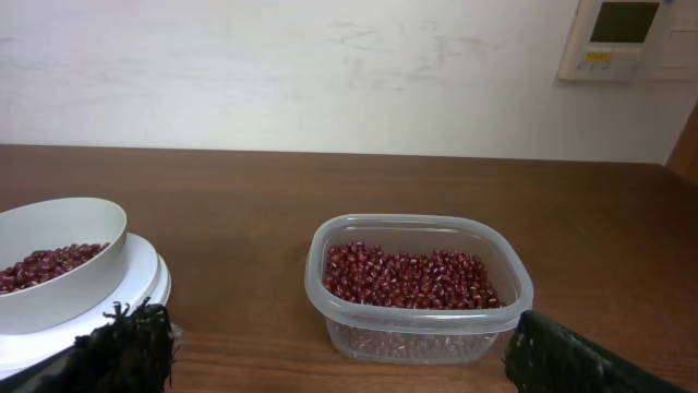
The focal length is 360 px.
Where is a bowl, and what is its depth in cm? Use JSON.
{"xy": [372, 331], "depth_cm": 24.0}
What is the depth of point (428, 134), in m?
0.612
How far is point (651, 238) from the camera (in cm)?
43.0
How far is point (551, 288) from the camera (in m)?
0.350
